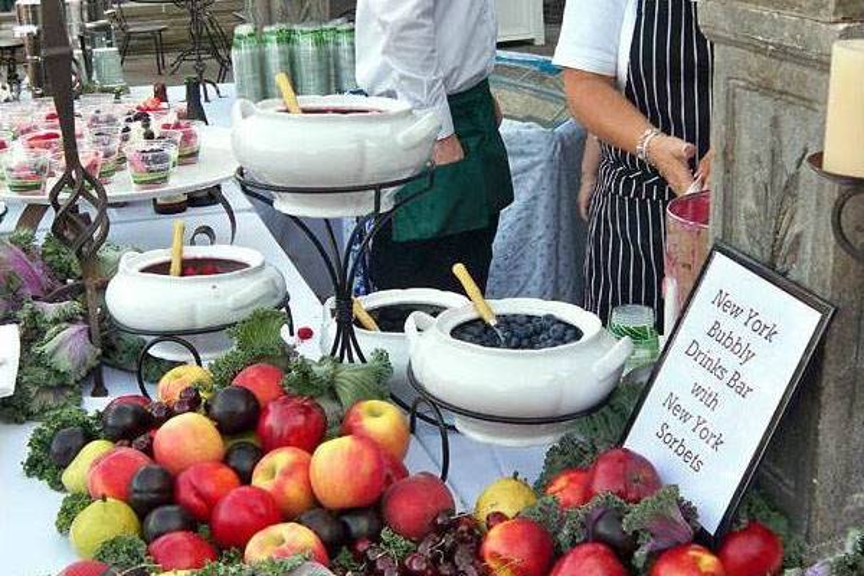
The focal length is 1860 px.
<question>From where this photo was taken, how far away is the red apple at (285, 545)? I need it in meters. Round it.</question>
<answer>About 1.8 m.</answer>
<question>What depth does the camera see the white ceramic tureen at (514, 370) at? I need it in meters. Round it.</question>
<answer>About 1.9 m.</answer>
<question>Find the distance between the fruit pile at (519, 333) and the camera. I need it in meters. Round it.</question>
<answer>About 2.0 m.</answer>
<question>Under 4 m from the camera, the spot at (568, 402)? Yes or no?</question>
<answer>Yes.</answer>
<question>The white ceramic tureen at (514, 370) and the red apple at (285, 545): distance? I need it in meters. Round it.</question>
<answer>About 0.3 m.</answer>
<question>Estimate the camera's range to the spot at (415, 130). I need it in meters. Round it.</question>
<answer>About 2.1 m.</answer>
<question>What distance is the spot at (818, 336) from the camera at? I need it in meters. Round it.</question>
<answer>About 1.7 m.</answer>
